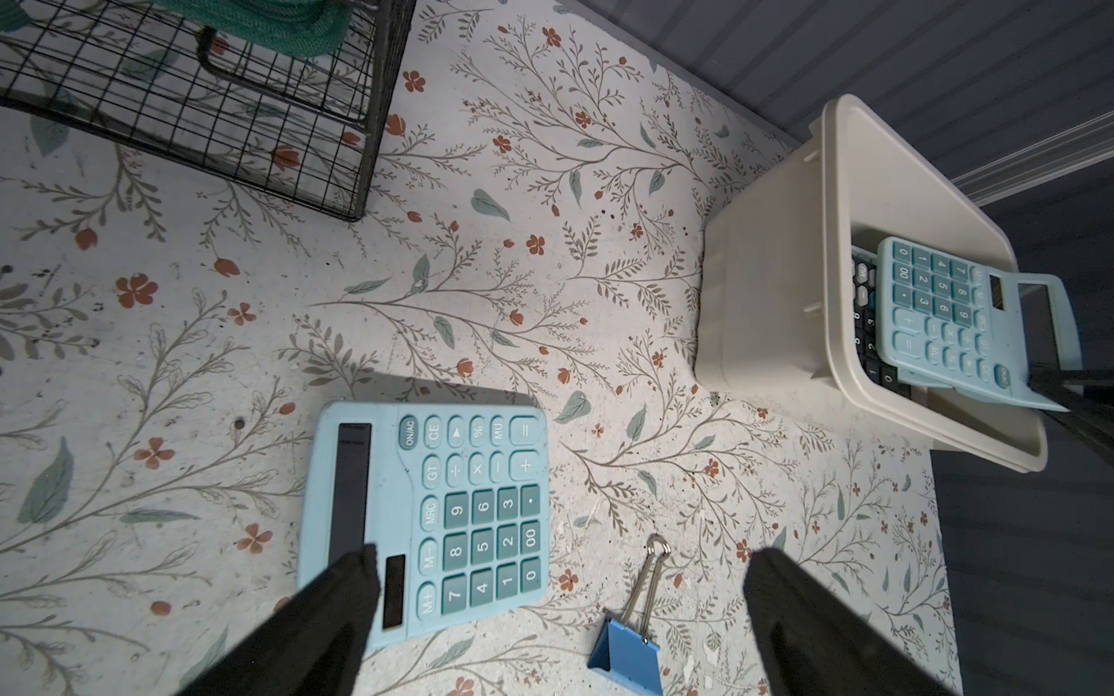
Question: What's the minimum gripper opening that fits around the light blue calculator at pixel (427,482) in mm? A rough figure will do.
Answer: Around 143 millimetres.

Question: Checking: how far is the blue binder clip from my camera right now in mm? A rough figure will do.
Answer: Around 270 millimetres.

